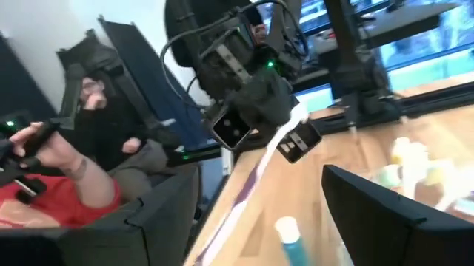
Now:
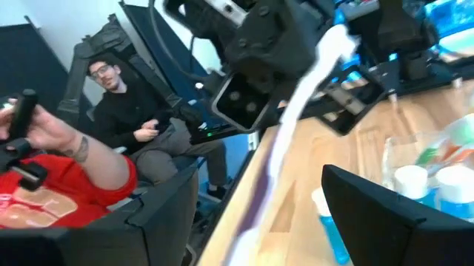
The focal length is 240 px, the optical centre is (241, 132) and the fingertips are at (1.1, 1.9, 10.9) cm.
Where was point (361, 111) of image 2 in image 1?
[305, 149]
